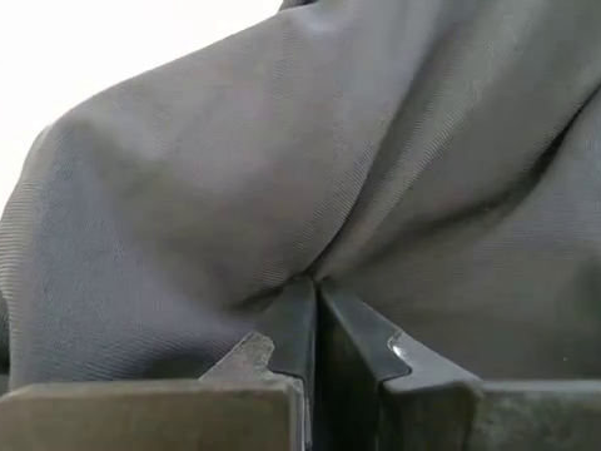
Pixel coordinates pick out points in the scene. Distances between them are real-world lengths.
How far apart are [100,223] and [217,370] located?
5.1cm

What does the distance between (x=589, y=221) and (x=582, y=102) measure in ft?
0.11

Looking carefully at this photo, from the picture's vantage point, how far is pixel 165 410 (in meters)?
0.04

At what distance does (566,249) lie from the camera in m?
0.11

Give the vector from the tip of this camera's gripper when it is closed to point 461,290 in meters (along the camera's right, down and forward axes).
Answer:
(0.040, -0.003, 0.001)

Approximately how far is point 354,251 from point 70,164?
0.237 ft

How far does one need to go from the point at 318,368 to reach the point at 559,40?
106mm

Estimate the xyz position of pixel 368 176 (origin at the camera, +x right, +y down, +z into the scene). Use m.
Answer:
(0.017, -0.013, 0.106)

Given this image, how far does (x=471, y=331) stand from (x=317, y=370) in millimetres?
48

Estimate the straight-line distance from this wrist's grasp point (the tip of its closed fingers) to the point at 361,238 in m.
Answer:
0.02

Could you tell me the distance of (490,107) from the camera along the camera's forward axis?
10.9 centimetres

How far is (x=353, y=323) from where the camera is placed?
7.8 cm

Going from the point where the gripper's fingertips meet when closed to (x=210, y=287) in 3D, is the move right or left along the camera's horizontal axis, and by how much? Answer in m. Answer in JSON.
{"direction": "left", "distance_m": 0.026}

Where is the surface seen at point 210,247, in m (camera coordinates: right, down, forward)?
(-0.022, 0.005, 0.098)

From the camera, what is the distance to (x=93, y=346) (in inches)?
3.38

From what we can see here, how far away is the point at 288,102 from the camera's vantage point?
9.9cm

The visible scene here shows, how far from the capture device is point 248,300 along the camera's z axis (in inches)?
4.04

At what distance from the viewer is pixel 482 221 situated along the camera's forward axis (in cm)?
11.4

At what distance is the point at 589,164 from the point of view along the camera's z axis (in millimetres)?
112

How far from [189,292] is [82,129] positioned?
1.80 inches

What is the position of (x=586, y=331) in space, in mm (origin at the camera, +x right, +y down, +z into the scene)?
(78, 29, 114)
